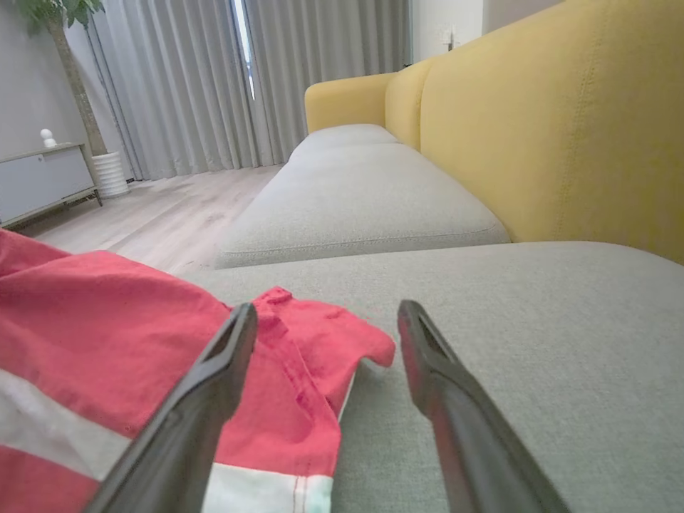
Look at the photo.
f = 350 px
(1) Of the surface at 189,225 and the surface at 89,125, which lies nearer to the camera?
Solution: The surface at 189,225.
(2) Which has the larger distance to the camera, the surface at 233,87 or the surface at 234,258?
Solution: The surface at 233,87.
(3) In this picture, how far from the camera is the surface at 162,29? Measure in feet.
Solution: 10.5 feet.
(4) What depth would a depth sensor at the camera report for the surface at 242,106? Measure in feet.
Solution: 11.4 feet.
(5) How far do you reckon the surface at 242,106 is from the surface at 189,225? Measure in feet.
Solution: 6.4 feet.
